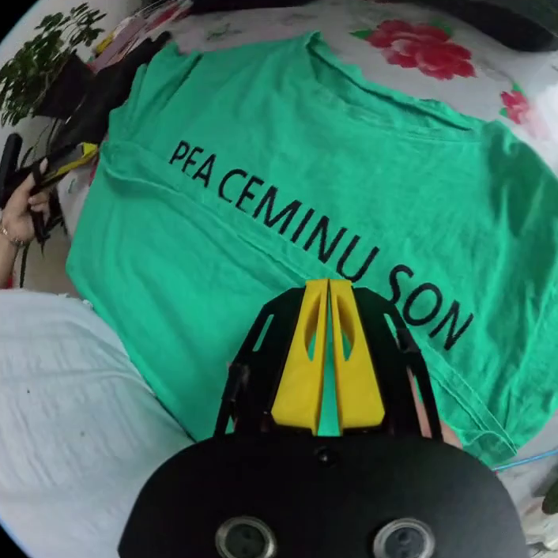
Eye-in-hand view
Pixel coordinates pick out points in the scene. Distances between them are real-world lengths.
distance from the spot at 489,390 to the spot at 443,341 is roughly 0.086 metres
Taking depth into account, the spot at 507,230 and the spot at 249,125 are 0.281 metres apart.
The Euclidean distance from the spot at 215,397 to the spot at 269,379 measures 0.195 metres.
